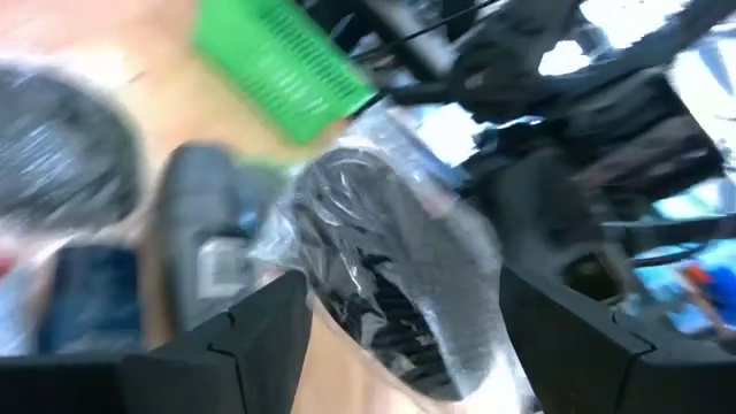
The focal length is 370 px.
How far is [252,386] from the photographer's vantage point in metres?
0.065

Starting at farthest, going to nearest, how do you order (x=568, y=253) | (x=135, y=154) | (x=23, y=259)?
(x=135, y=154) > (x=568, y=253) > (x=23, y=259)

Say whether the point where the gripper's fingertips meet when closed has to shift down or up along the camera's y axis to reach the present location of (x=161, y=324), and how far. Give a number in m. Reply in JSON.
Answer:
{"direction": "down", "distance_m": 0.029}

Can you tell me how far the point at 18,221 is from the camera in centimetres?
14.4

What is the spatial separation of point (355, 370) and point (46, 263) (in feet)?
0.526

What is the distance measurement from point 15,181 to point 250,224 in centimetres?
9.3

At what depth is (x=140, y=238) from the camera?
0.581 feet

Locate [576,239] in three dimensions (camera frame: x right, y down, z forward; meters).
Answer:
(0.096, 0.013, 0.173)

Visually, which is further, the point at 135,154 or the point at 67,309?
the point at 135,154

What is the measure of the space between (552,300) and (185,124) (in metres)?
0.247

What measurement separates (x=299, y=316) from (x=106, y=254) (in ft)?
0.310

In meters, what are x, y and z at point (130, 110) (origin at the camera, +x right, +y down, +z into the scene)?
(-0.144, -0.060, 0.221)

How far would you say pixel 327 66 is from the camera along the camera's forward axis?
1.233 feet

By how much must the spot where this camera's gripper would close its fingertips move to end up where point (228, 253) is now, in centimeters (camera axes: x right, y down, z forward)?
(-7.3, 0.0, 5.5)

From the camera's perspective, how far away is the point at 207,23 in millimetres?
297

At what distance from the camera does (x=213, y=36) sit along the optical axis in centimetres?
30.0

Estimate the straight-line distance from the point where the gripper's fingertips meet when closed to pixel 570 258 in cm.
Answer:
10.2

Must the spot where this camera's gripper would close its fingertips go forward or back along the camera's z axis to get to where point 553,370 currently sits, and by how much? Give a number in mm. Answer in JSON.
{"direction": "back", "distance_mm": 30}

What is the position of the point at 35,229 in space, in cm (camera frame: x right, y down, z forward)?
(-13.4, 0.7, 14.7)

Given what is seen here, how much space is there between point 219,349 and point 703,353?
7.4cm

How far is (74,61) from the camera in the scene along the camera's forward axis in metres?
0.213

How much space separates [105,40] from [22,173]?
13.3 cm

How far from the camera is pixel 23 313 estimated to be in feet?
0.378

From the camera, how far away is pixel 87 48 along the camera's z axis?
226mm

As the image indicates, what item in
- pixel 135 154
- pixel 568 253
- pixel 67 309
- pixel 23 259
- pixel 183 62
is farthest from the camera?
pixel 183 62

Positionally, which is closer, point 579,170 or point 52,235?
point 52,235

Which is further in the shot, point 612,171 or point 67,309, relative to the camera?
point 612,171
